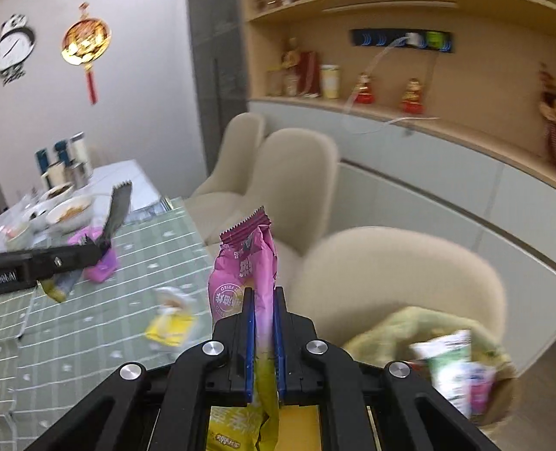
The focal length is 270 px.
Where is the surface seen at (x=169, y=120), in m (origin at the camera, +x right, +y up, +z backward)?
(-0.853, 0.843, -1.888)

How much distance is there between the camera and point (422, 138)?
2.201 ft

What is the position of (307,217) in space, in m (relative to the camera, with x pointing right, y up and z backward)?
(0.099, 0.027, -0.894)

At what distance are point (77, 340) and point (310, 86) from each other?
1.388 m

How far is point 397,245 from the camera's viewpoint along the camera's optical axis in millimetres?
356

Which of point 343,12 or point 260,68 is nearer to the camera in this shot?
point 343,12

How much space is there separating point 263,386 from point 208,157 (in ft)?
7.126

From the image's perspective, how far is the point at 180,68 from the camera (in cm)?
172.5

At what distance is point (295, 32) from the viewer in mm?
1193

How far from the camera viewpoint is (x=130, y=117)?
1.692 meters

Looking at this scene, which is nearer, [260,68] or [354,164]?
[354,164]

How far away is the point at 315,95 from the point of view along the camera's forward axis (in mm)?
1204

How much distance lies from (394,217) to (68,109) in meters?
2.126

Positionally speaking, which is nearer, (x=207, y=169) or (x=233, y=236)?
(x=233, y=236)

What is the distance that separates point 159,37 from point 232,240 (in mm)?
2162

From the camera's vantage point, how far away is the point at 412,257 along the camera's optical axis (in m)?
0.347

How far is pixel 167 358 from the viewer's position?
313 millimetres

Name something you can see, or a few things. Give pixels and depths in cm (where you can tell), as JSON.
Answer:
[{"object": "red-and-gold hanging ornament", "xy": [85, 41], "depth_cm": 117.0}, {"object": "panda-shaped wall clock", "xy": [13, 48]}]
